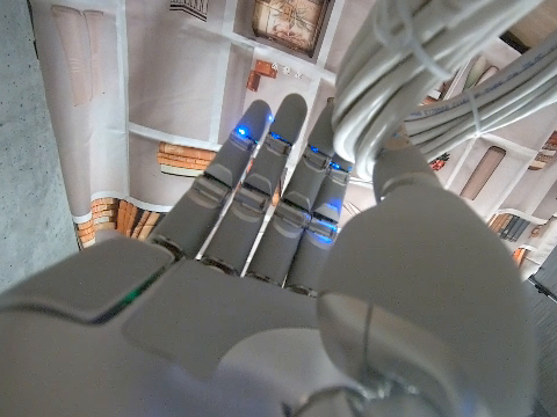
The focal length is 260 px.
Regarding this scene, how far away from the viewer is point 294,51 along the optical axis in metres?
0.528

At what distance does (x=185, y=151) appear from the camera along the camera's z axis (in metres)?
0.581

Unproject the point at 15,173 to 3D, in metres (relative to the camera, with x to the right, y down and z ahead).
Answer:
(-0.618, -0.076, 0.687)

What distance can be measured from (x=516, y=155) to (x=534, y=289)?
1.522 m

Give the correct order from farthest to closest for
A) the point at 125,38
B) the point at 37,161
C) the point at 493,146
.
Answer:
1. the point at 37,161
2. the point at 493,146
3. the point at 125,38

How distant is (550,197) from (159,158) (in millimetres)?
1222

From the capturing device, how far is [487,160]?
0.708 metres

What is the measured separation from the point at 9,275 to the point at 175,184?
49.1 centimetres

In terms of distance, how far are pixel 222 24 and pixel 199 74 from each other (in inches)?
3.63

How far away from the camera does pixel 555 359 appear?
142.8cm

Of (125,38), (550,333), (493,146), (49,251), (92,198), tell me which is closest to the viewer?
(125,38)

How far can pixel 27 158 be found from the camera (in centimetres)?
71.7

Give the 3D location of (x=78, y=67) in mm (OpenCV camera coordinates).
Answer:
(-319, -209, 459)

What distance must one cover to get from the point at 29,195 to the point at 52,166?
0.118 metres

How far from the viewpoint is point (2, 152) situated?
0.638 metres

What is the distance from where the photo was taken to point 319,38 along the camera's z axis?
520 millimetres

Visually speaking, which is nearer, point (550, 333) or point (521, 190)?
point (521, 190)

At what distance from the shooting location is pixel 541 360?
4.916ft

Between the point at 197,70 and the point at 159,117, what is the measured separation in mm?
119

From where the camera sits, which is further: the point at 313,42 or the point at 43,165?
the point at 43,165

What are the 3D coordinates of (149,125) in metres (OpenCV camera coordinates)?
(-0.260, -0.155, 0.562)

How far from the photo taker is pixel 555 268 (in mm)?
1490

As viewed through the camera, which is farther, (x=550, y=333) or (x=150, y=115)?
(x=550, y=333)
